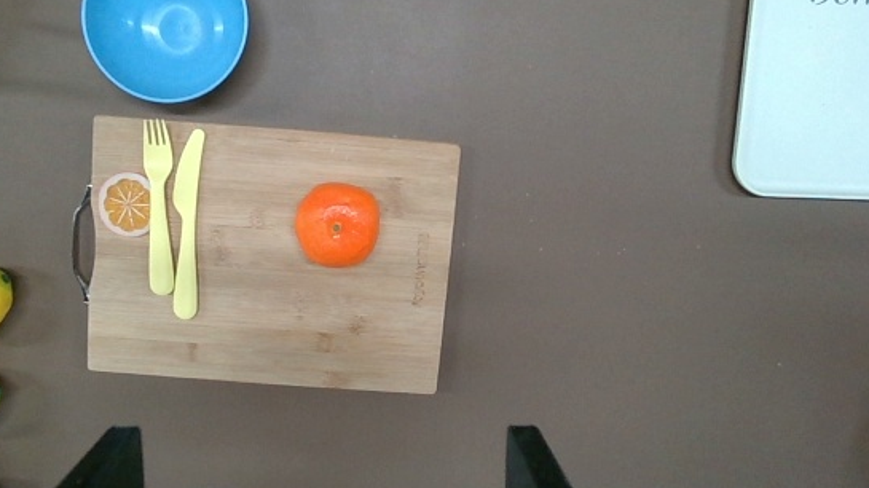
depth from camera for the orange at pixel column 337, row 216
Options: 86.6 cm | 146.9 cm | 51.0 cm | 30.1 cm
51.0 cm
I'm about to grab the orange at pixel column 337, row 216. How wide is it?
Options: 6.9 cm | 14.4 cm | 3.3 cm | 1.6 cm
6.9 cm
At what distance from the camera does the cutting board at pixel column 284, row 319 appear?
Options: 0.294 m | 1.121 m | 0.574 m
0.574 m
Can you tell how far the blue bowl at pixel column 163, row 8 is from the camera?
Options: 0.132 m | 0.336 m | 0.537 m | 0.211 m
0.537 m
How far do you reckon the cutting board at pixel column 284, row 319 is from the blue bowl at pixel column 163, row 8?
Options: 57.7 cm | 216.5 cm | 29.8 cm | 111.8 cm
29.8 cm
